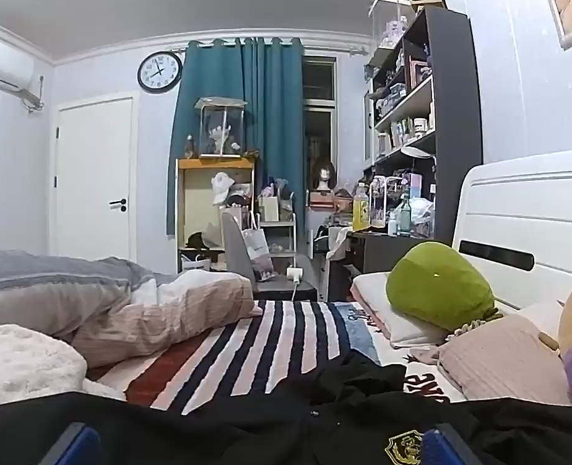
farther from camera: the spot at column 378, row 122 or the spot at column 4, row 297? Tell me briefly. The spot at column 378, row 122 is the more distant one.
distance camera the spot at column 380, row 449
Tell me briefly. Approximately 51 centimetres.
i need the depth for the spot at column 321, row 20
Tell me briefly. I'd estimate 314 centimetres.
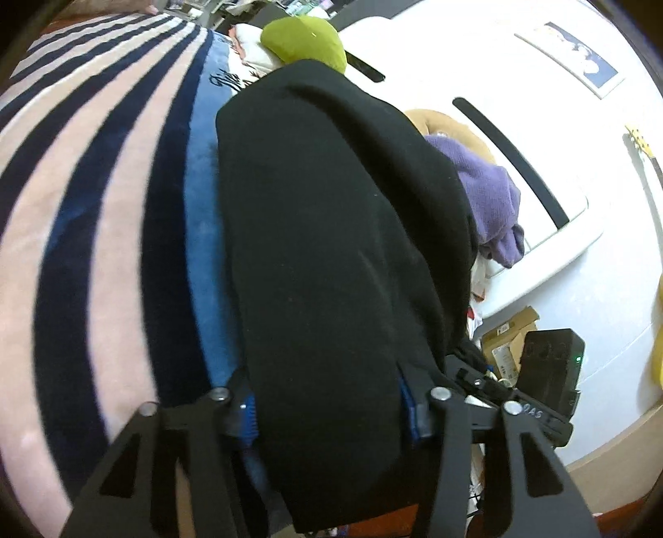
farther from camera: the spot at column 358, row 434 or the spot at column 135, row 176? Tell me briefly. The spot at column 135, row 176 is the more distant one.
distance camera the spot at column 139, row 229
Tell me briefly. Approximately 11 centimetres.
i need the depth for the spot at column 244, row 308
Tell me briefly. I'd estimate 9 centimetres.
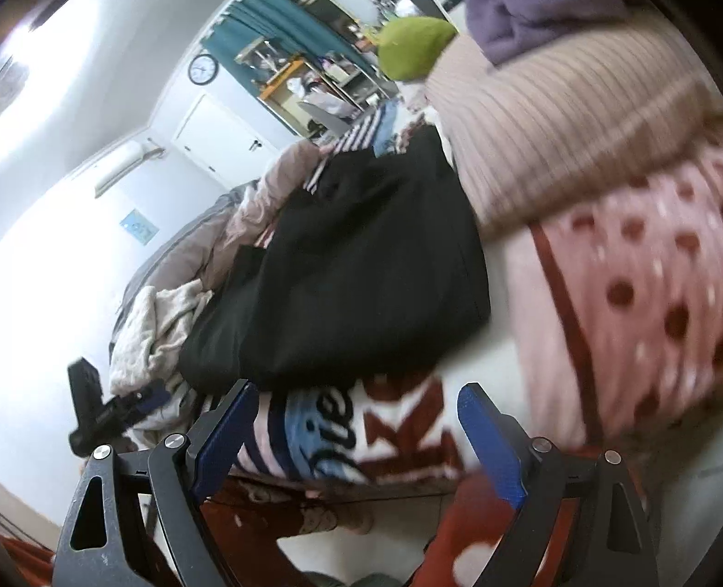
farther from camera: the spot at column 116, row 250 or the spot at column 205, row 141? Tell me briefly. The spot at column 205, row 141 is the more distant one.
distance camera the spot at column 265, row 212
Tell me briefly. Approximately 101 centimetres.
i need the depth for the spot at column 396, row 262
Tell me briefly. I'd estimate 21 centimetres.
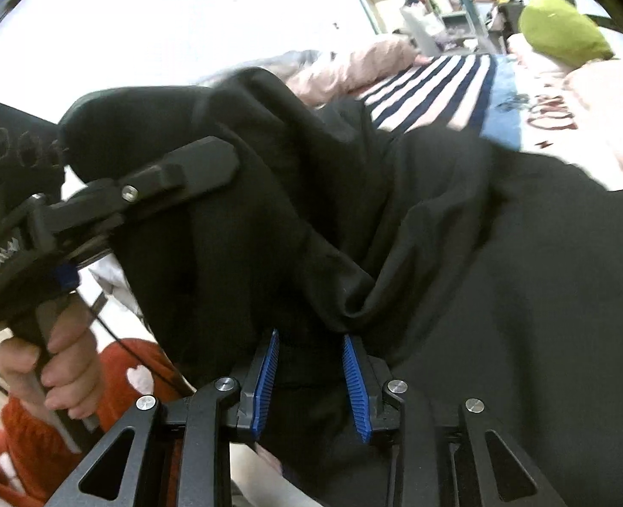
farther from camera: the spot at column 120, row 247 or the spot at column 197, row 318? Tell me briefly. The spot at column 197, row 318 is the more distant one.
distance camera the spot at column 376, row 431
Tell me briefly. Approximately 6 centimetres.
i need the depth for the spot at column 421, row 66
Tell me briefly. I'd estimate 80 centimetres.
